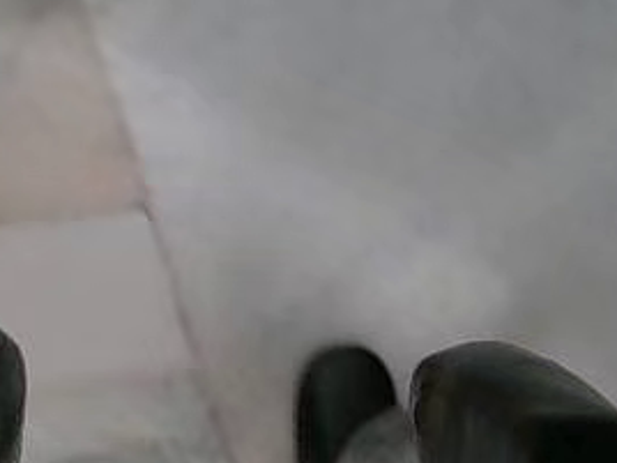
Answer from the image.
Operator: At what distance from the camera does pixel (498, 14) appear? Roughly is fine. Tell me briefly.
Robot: Depth: 65 centimetres.
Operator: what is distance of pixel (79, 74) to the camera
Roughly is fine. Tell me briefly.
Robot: About 62 centimetres from the camera.
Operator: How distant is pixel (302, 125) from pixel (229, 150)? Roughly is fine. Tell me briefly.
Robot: Approximately 5 centimetres.
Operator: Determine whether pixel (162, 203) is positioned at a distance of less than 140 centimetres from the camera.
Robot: yes
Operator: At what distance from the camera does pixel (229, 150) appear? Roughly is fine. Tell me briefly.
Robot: 63 centimetres from the camera.
